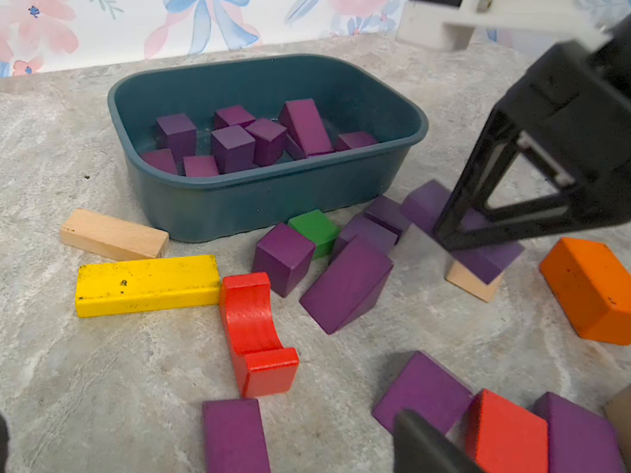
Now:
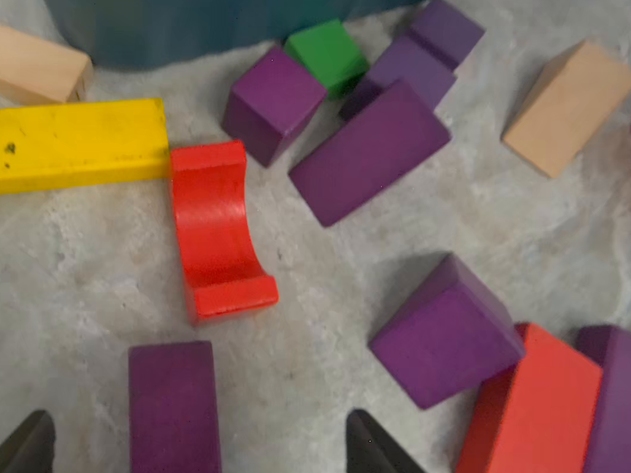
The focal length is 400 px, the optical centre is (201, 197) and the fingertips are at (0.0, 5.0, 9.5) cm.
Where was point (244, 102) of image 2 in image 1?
[265, 251]
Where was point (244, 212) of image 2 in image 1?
[271, 318]
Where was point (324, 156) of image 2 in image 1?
[320, 285]
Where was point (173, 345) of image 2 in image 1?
[231, 400]
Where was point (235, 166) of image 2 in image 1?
[263, 286]
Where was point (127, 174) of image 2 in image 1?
[194, 298]
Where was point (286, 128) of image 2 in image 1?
[292, 265]
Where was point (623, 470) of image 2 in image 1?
out of view
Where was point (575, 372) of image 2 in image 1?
[526, 423]
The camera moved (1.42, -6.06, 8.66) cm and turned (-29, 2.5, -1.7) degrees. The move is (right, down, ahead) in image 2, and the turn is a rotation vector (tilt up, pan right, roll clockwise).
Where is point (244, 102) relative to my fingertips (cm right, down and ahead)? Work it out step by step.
Match in image 1: (265, 251)
Lens distortion: small, but non-square pixels can throw off triangulation
Depth ~ 15.6 cm
Right of the camera ~ 1.7 cm
Down from the camera ~ -3.4 cm
Offset = (right, down, depth) - fingertips = (1.7, -3.4, 15.6) - (0.0, 5.0, 9.5) = (1.7, -8.4, 6.1) cm
Between the fingers? no
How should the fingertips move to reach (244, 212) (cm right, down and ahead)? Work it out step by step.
Match in image 1: (271, 318)
Lens distortion: small, but non-square pixels can throw off triangulation
Depth ~ 15.6 cm
Right of the camera = (x - centre x) * depth / focal length = (244 - 201) * 15.6 / 400 = 1.7 cm
Down from the camera = (y - centre y) * depth / focal length = (212 - 197) * 15.6 / 400 = 0.6 cm
Offset = (right, down, depth) - fingertips = (1.7, 0.6, 15.6) - (0.0, 5.0, 9.5) = (1.7, -4.4, 6.1) cm
Between the fingers? no
